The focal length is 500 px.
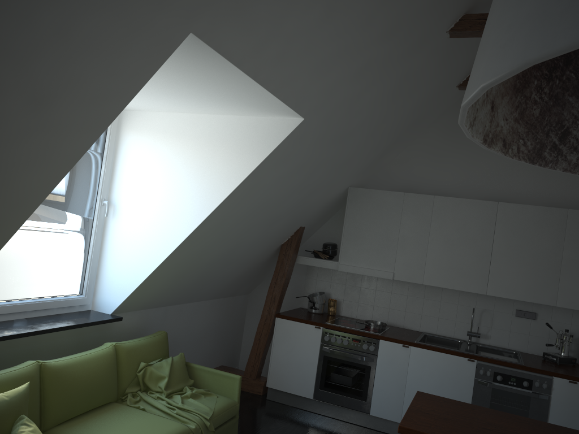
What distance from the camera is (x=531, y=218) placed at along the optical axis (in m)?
4.72

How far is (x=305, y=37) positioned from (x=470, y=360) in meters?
3.31

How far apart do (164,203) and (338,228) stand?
2.56 m

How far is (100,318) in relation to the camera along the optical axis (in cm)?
377

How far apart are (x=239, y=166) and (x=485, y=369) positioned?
2873 millimetres

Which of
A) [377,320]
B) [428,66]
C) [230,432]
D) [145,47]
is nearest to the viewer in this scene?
[145,47]

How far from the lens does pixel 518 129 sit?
72 centimetres

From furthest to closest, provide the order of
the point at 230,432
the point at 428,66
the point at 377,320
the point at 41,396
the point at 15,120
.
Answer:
the point at 377,320 → the point at 428,66 → the point at 230,432 → the point at 41,396 → the point at 15,120

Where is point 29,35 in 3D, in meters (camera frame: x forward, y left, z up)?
(1.68, 0.87, 0.61)

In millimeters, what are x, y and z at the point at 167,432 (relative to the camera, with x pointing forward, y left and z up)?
(3144, 768, -1353)

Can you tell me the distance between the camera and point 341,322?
531 cm

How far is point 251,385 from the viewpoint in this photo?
215 inches

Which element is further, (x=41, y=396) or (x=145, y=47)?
(x=41, y=396)

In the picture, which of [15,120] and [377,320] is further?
[377,320]

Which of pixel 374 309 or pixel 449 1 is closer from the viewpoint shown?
pixel 449 1

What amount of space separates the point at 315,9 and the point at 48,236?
939 inches

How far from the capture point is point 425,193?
219 inches

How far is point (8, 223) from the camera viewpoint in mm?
2347

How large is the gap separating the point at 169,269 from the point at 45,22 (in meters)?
2.57

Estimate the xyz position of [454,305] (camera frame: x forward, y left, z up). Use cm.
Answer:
(535, -176, -94)

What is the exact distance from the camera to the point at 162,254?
3818 mm

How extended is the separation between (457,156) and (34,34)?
463 centimetres

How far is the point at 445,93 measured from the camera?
198 inches
